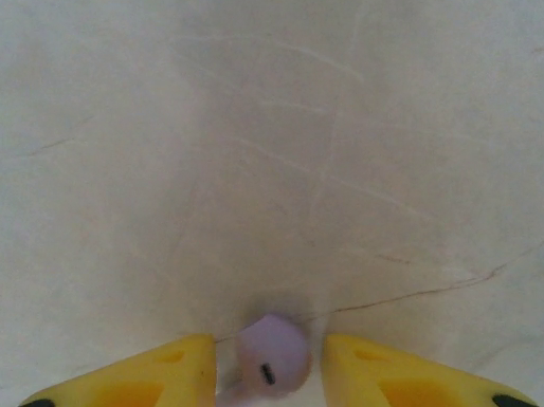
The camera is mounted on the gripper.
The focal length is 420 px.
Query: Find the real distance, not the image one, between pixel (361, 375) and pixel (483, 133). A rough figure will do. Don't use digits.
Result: four centimetres
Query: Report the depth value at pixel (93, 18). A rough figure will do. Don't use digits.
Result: seven centimetres
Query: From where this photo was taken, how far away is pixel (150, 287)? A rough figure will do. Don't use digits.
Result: nine centimetres
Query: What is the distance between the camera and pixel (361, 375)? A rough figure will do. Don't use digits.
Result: seven centimetres
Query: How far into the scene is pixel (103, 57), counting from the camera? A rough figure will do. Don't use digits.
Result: seven centimetres
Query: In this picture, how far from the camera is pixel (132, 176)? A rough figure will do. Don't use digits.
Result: eight centimetres
